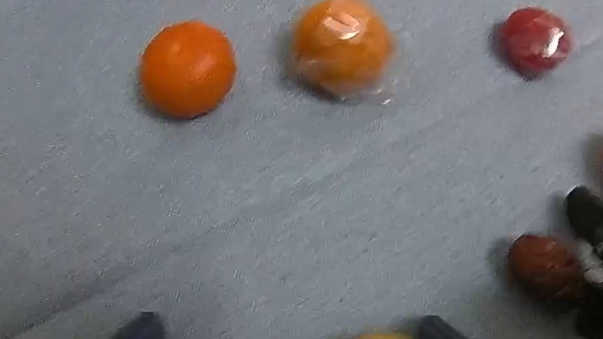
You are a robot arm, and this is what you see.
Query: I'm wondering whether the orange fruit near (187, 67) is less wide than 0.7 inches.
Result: no
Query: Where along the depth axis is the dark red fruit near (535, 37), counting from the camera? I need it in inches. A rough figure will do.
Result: 8 inches
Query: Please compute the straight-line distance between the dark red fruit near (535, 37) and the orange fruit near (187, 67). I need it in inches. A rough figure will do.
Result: 6 inches
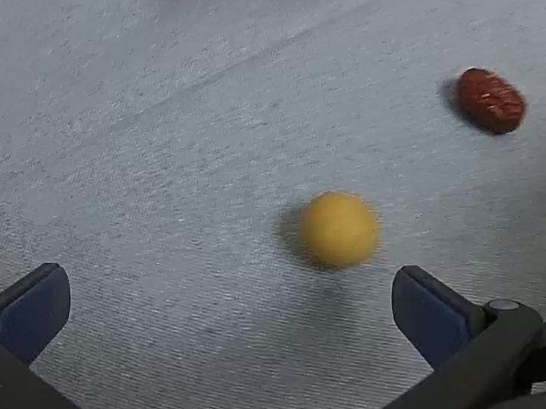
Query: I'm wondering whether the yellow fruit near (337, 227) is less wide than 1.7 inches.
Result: yes
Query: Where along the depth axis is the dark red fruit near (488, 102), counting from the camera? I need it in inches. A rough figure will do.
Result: 8 inches
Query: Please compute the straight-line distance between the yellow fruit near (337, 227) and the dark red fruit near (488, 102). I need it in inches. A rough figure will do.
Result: 3 inches
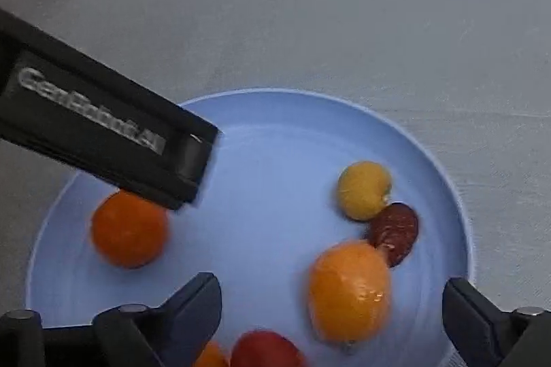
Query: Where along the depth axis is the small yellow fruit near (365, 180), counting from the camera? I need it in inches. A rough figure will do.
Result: 9 inches
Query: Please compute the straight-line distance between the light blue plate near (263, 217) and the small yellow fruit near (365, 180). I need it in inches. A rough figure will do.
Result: 2 inches
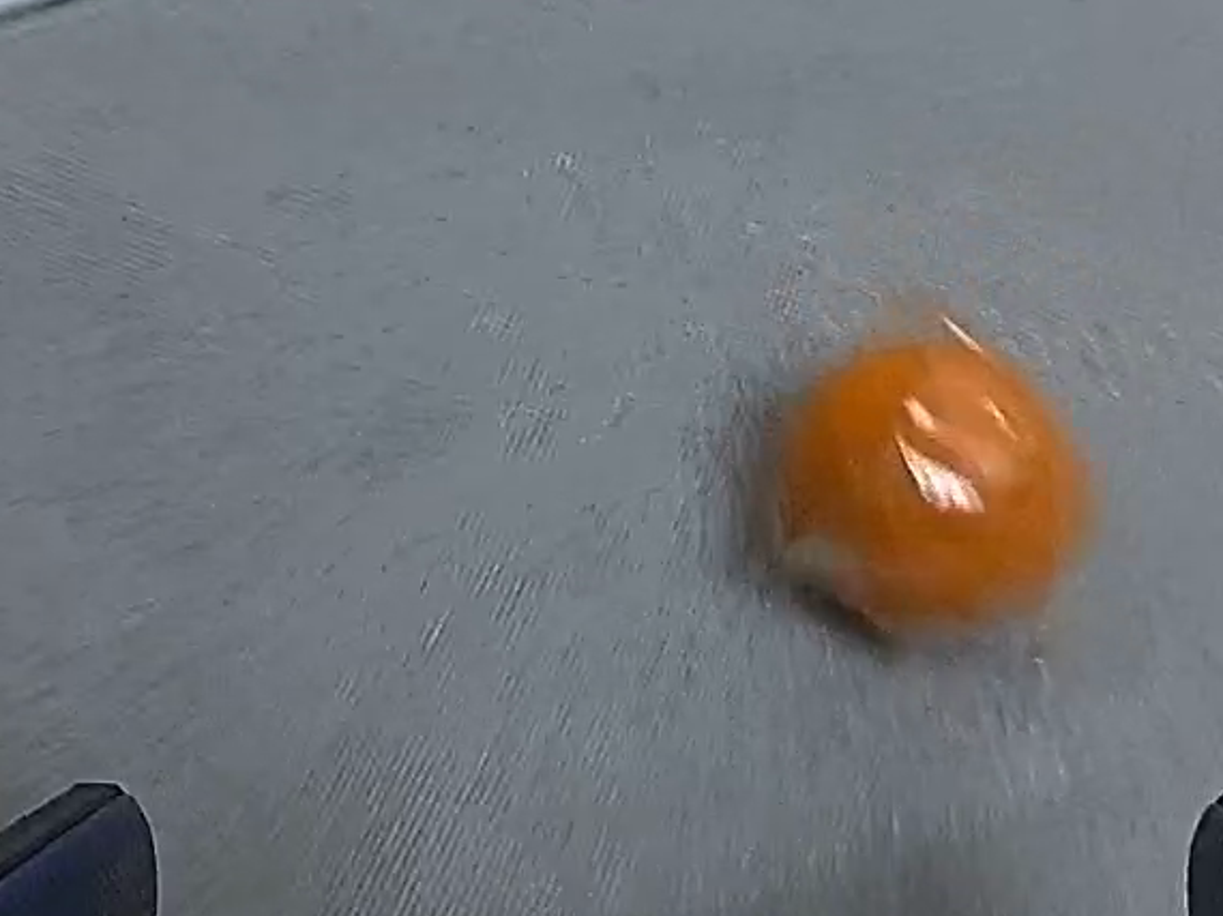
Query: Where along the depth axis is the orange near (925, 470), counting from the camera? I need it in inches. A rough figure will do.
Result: 8 inches
